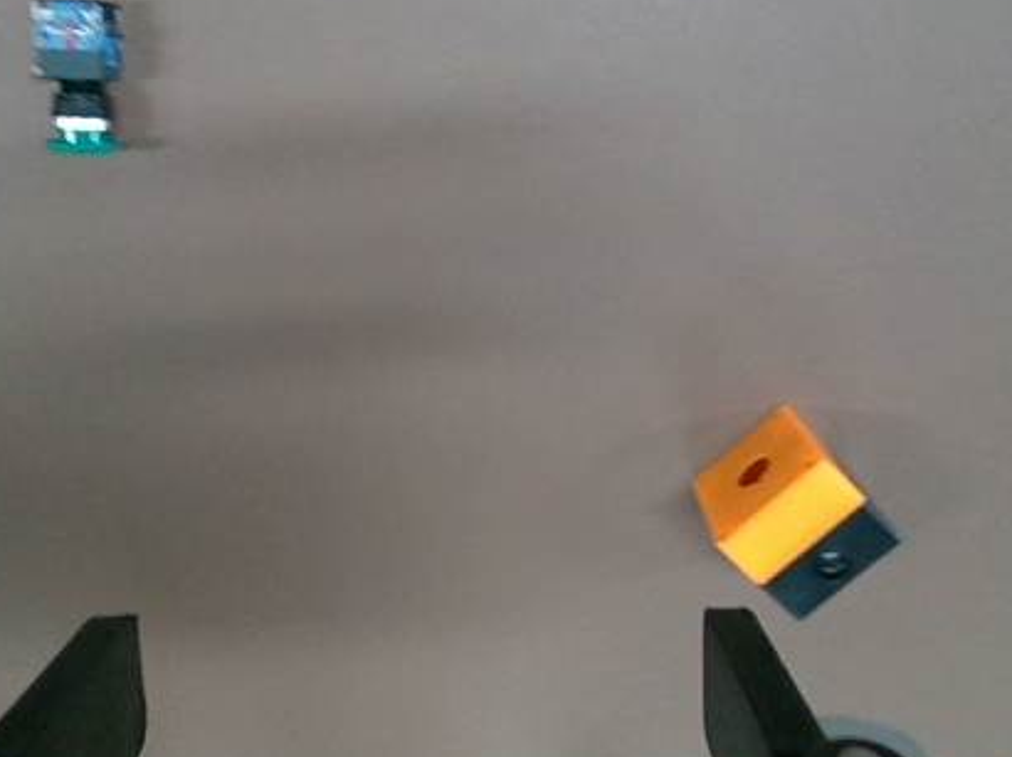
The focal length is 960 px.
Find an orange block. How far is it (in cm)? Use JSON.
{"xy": [773, 496], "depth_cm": 49.2}
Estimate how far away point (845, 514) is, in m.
0.487
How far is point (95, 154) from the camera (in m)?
0.524
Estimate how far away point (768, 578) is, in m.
0.496
